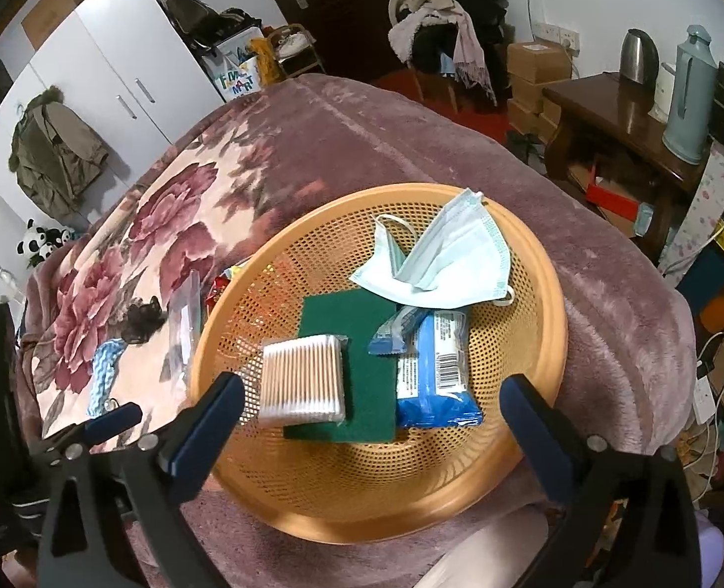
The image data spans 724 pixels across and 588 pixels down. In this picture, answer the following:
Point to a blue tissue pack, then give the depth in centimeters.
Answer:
(435, 371), 22.2 centimeters

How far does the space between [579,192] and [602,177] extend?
110 mm

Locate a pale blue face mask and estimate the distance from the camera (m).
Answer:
(447, 261), 0.238 m

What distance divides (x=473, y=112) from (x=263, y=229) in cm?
144.3

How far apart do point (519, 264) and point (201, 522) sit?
41.2cm

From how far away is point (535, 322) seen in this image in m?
0.16

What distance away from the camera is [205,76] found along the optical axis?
120.9 centimetres

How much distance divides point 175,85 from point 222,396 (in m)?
1.86

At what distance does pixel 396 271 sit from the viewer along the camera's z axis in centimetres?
24.6

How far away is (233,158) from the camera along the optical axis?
0.70 meters

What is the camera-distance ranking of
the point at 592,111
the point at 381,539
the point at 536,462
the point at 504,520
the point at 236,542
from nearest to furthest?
the point at 536,462
the point at 381,539
the point at 504,520
the point at 236,542
the point at 592,111

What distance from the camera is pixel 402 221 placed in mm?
269

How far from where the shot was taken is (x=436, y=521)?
0.336 feet

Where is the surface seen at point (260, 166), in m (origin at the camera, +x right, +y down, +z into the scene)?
(-0.224, -0.279, 0.607)

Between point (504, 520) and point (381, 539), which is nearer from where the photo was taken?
point (381, 539)

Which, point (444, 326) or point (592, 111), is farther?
point (592, 111)

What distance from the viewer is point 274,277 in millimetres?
296

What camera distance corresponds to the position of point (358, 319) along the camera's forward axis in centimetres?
27.8

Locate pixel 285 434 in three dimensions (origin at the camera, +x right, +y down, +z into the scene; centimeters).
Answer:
(-6.6, 12.0, 23.7)
